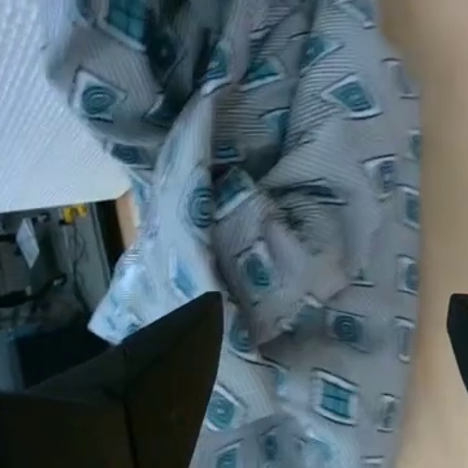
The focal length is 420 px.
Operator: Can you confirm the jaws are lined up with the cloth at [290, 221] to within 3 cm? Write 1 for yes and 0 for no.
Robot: 1
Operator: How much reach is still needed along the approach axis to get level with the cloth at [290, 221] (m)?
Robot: 0.032 m
